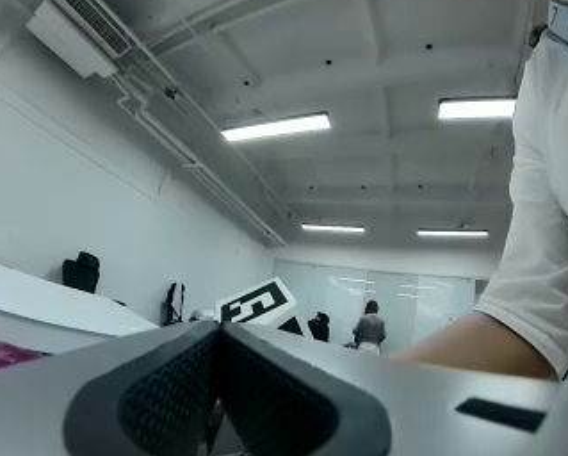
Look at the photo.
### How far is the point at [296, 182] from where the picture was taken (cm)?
Approx. 563 centimeters

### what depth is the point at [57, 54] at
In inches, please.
Approx. 70 inches

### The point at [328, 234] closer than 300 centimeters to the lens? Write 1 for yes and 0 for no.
0

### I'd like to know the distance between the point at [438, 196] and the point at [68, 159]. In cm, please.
Approx. 596 centimeters

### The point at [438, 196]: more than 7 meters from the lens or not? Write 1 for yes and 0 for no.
0

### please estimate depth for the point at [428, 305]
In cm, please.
Approx. 547 centimeters

